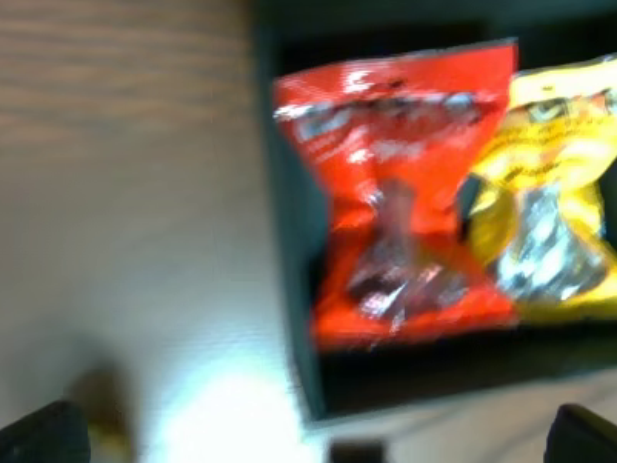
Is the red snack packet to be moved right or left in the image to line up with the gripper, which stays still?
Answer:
left
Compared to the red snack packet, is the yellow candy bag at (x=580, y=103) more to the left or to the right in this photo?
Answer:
right
